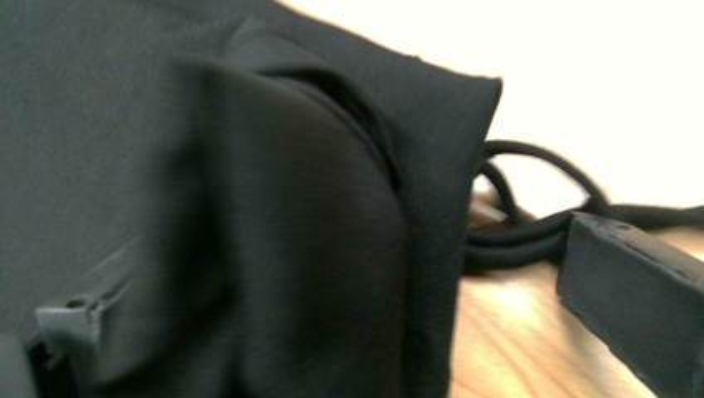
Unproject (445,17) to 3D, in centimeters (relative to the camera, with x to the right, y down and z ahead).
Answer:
(4.1, -7.8, 15.5)

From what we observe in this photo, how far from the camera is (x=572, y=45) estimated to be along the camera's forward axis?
139 mm

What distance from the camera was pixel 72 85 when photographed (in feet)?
0.551

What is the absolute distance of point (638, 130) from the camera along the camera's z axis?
0.122 m

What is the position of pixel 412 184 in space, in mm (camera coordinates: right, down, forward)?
(17, -4, 98)

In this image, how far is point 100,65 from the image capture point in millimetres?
167

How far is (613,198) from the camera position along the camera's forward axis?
100 mm

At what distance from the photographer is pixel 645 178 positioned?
0.116 m

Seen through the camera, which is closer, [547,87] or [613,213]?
[613,213]

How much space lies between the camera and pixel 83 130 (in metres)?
0.161

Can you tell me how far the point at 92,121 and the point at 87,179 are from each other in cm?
2.9

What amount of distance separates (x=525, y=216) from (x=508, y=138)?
3.0cm

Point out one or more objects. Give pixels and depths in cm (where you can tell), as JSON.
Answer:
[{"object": "cloth", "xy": [206, 181]}, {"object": "black drawstring", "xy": [532, 224], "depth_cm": 9.3}]

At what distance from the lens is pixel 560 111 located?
0.131 meters

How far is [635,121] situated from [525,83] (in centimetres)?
3.8

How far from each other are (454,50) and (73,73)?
0.573 ft

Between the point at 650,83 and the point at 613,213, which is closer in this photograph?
the point at 613,213
